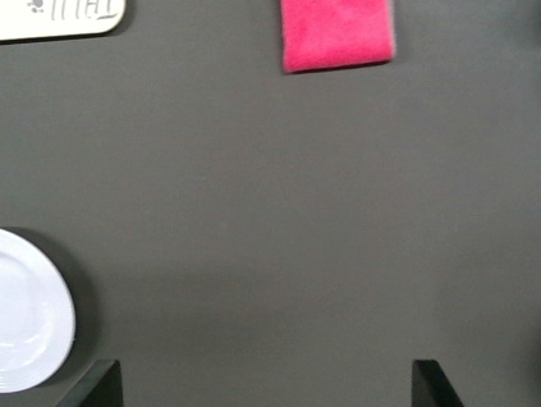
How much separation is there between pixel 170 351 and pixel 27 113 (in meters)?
0.343

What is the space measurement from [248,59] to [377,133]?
0.170 metres

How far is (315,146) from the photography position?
574mm

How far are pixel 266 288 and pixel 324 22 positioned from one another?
31.8cm

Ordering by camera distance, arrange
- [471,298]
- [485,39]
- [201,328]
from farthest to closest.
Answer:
[201,328] > [471,298] > [485,39]

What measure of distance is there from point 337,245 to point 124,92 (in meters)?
0.308

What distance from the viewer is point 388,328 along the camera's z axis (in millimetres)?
605

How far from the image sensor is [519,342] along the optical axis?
59.1 cm

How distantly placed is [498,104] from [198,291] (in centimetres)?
41.6

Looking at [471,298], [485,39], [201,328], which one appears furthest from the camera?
[201,328]

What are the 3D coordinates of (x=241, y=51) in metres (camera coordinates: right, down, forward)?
(-0.033, -0.172, 0.563)

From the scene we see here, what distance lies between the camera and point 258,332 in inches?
24.55

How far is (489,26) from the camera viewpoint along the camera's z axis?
0.529 m

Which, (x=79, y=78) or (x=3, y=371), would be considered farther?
(x=3, y=371)

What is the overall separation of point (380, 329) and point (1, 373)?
1.593 ft

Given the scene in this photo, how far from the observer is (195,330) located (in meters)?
0.633

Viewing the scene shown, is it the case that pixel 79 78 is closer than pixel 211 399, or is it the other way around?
pixel 79 78

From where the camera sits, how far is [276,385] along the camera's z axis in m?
0.634

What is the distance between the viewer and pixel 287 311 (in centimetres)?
61.5

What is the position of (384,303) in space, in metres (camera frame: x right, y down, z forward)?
(0.139, 0.123, 0.600)

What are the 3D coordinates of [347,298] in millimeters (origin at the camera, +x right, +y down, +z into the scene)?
(94, 117, 604)

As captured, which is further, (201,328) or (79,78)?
(201,328)

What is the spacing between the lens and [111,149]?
0.600 meters
